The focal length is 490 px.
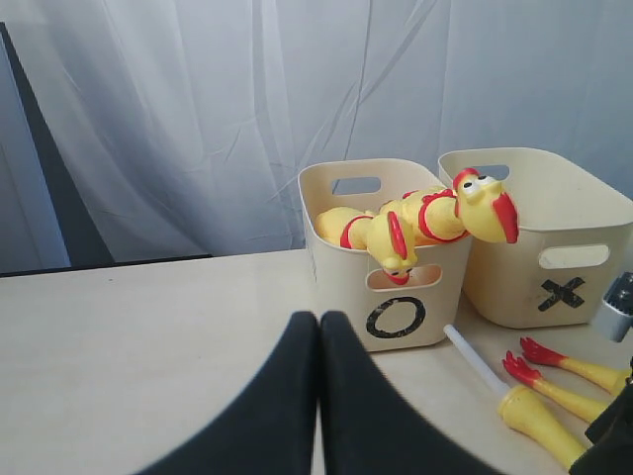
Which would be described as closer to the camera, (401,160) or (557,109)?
(401,160)

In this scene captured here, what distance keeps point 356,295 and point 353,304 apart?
0.01 m

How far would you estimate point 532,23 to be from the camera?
77.4 cm

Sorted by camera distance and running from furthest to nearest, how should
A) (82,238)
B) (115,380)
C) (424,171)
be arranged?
(82,238)
(424,171)
(115,380)

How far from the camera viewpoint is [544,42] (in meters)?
0.79

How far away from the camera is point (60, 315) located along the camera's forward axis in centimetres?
62.6

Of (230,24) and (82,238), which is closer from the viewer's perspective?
(230,24)

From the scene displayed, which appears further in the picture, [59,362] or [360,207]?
[360,207]

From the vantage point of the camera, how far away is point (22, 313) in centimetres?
63.2

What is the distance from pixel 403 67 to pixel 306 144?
20.2cm

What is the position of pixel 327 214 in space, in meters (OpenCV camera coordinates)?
(0.015, -0.001, 0.586)

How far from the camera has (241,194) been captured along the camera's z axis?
883 millimetres

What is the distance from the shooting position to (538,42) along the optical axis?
0.79 metres

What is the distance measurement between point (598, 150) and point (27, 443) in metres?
0.96

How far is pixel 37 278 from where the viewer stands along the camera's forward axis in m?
0.70

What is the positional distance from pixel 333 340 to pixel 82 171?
3.080 feet

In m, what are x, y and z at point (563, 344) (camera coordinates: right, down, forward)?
(0.286, 0.150, 0.567)

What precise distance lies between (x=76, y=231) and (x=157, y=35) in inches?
18.95

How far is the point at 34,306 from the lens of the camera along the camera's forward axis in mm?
644

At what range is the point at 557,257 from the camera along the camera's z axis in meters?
0.54

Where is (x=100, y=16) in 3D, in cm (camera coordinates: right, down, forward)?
(-32.3, -29.9, 73.9)

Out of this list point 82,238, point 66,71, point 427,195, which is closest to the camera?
point 427,195

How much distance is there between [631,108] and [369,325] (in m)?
0.66
